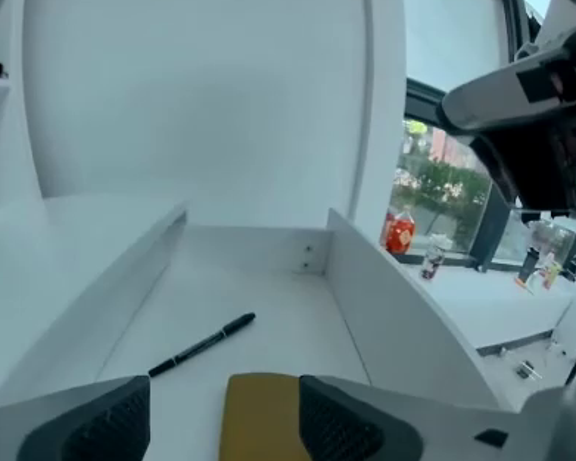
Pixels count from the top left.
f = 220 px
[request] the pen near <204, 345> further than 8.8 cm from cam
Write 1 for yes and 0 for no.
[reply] 1
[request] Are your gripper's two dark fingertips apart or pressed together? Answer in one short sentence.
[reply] My two fingertips are apart.
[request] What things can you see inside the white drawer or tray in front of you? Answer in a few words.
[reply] A black pen and a yellowish-brown block
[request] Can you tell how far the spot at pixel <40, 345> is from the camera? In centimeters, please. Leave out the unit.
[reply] 5.2
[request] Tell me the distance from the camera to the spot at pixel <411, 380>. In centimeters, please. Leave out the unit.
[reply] 15.3
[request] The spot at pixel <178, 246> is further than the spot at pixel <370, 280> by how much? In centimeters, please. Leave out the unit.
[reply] 9.6
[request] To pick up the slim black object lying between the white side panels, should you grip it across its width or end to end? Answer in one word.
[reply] Width
